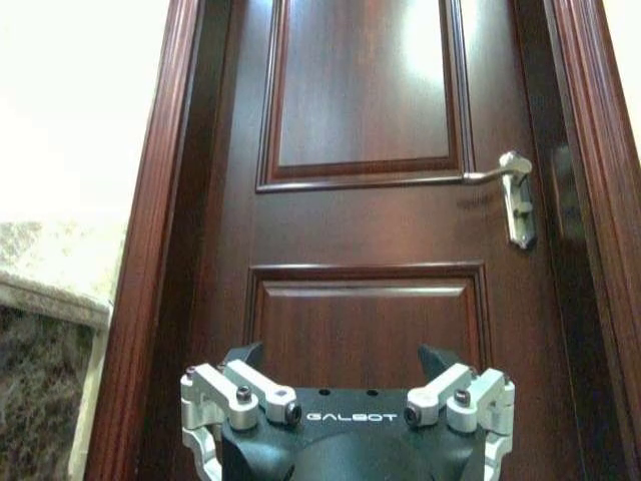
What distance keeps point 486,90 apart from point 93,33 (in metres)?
0.916

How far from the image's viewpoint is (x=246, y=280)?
2.216 ft

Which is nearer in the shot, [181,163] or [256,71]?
[181,163]

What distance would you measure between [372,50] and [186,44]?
1.362 ft

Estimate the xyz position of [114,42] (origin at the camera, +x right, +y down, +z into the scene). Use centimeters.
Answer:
(-49.9, -36.0, 76.6)

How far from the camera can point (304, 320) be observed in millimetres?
639

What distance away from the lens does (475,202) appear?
632mm

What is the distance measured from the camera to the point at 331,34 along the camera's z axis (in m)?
0.795

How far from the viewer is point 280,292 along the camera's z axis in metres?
0.661

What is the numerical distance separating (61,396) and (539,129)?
887 mm

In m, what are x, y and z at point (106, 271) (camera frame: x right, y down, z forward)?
(-0.401, 0.035, 0.593)

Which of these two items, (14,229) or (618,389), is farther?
(14,229)

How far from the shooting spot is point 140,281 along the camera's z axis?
22.75 inches

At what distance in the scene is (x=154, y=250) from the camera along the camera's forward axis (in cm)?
59.2

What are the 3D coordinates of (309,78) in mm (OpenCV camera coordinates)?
(-37, -296, 773)

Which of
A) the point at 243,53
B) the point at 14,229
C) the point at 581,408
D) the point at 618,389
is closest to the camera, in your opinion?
the point at 618,389

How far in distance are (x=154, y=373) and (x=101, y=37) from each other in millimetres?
629

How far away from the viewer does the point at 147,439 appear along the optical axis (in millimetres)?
542

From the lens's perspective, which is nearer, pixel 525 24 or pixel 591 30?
pixel 591 30

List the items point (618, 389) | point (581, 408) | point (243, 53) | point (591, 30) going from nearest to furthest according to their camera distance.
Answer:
1. point (618, 389)
2. point (581, 408)
3. point (591, 30)
4. point (243, 53)

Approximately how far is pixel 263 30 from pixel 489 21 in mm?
535

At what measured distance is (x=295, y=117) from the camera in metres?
0.753

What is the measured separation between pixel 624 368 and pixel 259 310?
0.577m
